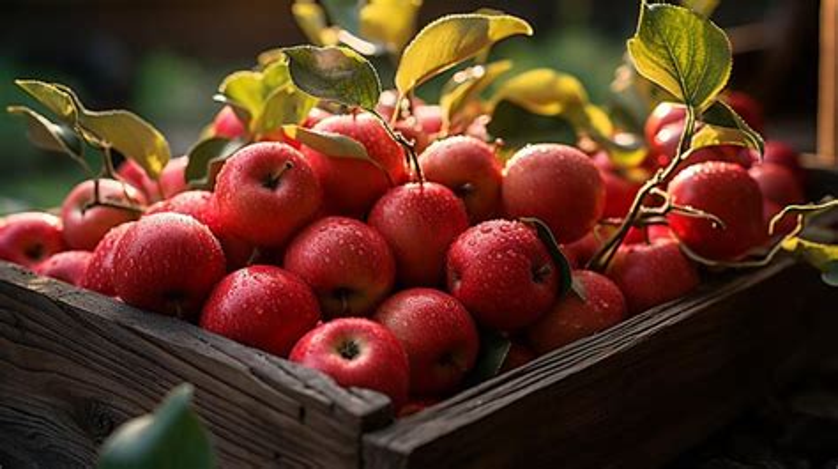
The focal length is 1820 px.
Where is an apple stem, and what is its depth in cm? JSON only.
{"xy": [642, 193], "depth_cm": 124.7}
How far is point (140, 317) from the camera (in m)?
1.142
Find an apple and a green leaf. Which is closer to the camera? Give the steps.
Apple: at (358, 356), depth ≈ 107.8 cm
Green leaf: at (453, 45), depth ≈ 122.7 cm
Depths: 107.8 < 122.7
Answer: apple
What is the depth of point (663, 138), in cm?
143.9
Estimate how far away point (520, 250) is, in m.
1.165
